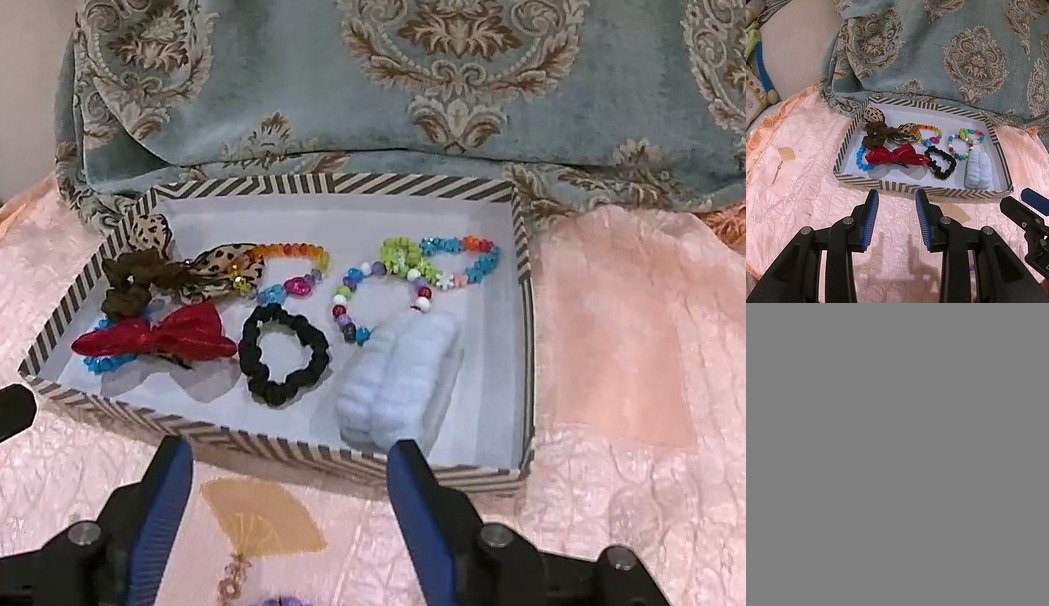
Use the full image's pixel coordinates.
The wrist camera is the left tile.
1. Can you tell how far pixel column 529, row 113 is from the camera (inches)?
approximately 13.3 inches
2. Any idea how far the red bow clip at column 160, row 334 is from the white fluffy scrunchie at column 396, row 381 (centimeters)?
approximately 15.6 centimeters
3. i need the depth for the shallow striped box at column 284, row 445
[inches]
approximately 7.8 inches
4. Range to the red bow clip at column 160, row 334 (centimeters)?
approximately 26.2 centimeters
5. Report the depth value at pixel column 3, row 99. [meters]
approximately 0.467 meters
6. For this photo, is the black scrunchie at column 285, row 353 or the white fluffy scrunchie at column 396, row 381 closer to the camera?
the white fluffy scrunchie
